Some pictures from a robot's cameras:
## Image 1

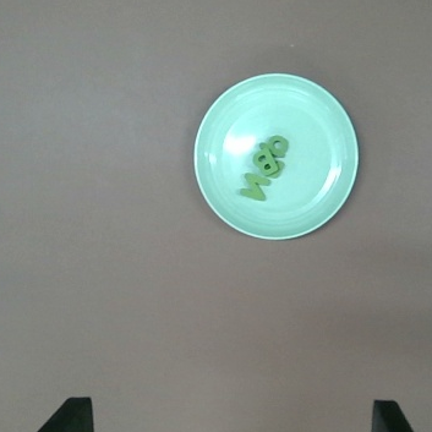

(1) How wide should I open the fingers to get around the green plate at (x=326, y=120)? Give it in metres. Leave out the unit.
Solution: 0.202
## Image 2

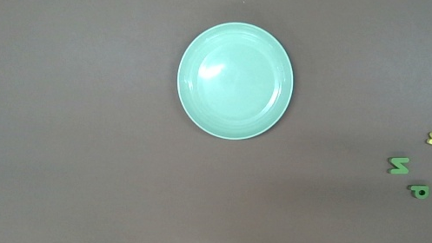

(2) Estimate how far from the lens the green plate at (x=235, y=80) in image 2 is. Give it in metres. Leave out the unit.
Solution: 0.600
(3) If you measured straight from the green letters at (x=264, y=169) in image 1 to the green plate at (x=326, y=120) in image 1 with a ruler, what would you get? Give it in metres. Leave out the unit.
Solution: 0.096
